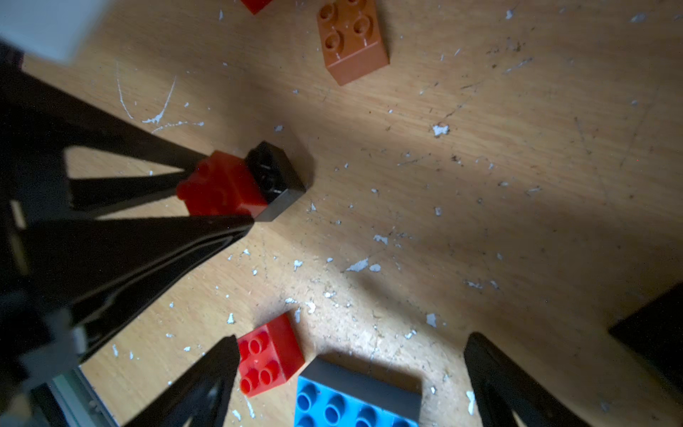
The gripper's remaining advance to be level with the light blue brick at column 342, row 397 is 5 millimeters.
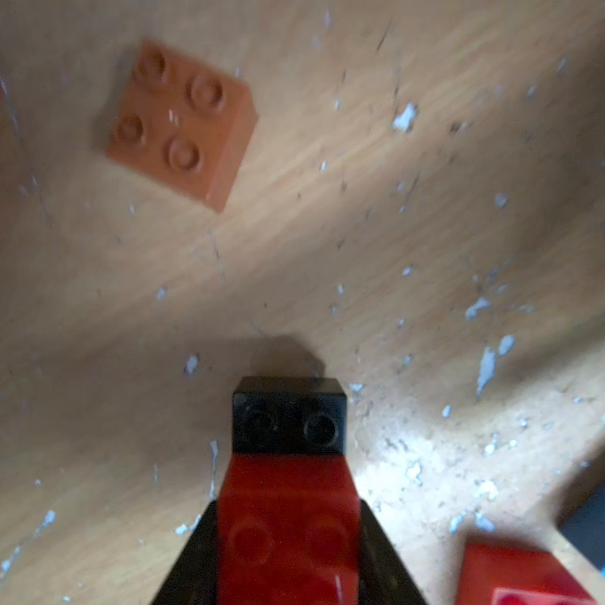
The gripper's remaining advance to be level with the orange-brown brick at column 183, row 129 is 43 millimeters.
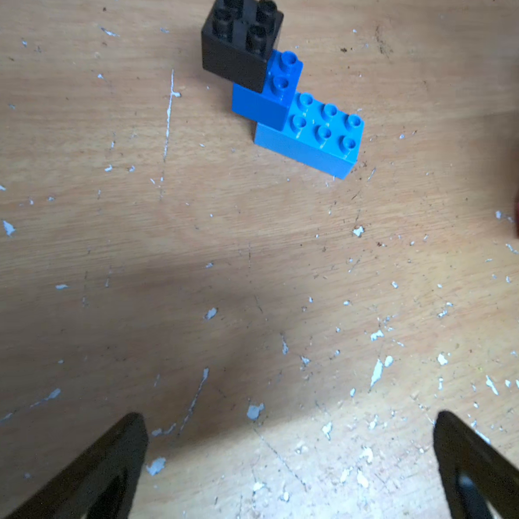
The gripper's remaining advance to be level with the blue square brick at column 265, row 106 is 113 millimeters.
